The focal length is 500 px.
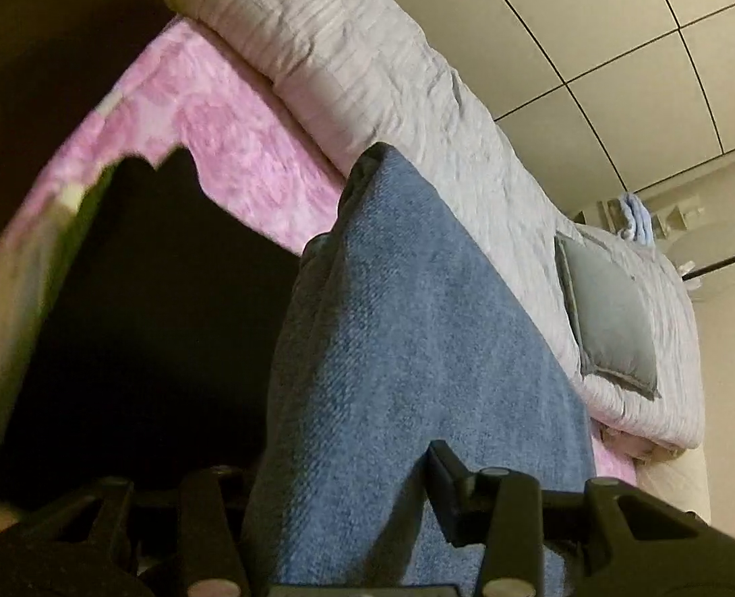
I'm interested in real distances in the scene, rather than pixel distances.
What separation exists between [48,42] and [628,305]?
176.5cm

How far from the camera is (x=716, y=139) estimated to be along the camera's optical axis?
1.997 m

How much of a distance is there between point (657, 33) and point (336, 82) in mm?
1763

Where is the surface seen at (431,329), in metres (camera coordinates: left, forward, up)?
(-0.019, 0.153, -0.009)

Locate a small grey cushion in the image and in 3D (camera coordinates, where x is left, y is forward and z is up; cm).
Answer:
[607, 314], at (-64.6, 125.7, -3.5)

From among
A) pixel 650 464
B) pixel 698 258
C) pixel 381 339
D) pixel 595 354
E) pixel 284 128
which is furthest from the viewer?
pixel 698 258

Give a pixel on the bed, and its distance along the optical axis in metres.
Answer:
(263, 193), 0.655 metres

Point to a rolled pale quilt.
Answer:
(371, 51)

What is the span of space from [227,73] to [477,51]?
1.547 metres

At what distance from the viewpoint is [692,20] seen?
1559 mm

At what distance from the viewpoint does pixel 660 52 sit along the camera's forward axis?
5.593 ft

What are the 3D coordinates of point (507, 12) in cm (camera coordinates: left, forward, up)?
(-55.3, 172.6, 114.6)

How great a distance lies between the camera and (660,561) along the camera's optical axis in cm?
5.8

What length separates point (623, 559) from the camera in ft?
0.200

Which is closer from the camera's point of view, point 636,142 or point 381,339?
point 381,339

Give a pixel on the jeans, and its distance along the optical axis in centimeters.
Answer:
[418, 356], 14.2 centimeters

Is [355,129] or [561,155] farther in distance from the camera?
[561,155]

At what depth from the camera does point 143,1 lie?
4.370 feet

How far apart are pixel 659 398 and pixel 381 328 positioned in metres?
1.551

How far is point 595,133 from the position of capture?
2.120 m

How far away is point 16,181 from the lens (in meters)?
0.892
